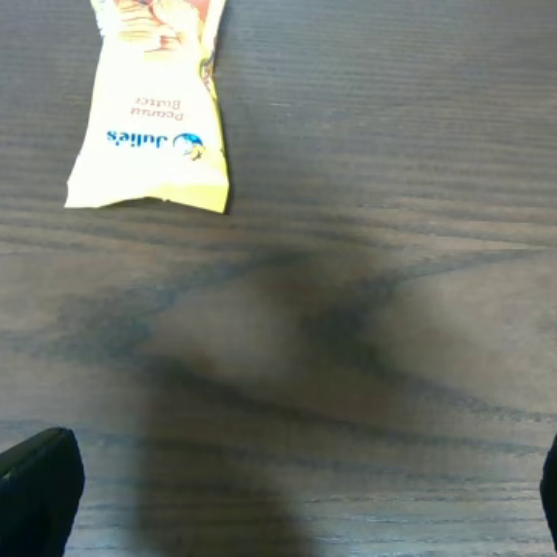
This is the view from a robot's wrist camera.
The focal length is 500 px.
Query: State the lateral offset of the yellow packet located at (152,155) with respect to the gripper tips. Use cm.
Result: 6 cm to the left.
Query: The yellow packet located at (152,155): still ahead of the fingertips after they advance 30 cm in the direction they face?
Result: No.
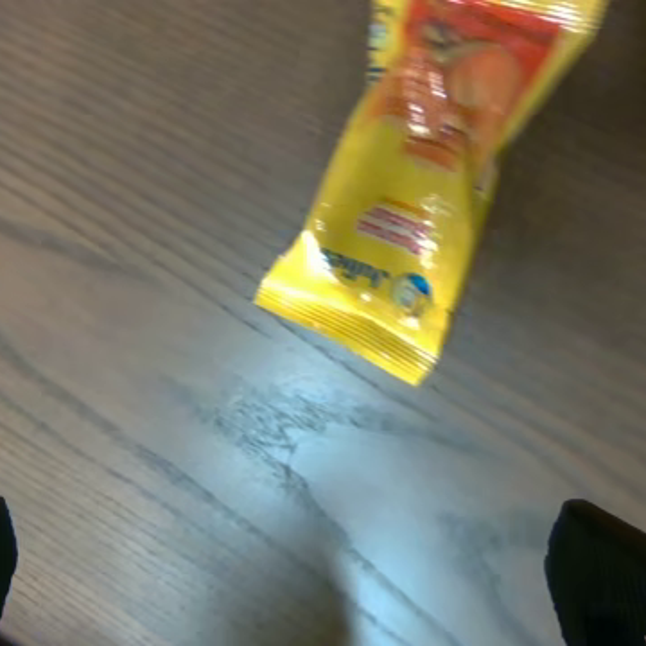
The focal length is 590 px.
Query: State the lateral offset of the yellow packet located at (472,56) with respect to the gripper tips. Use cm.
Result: 6 cm to the right.
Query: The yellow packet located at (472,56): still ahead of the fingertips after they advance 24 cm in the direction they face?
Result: No.
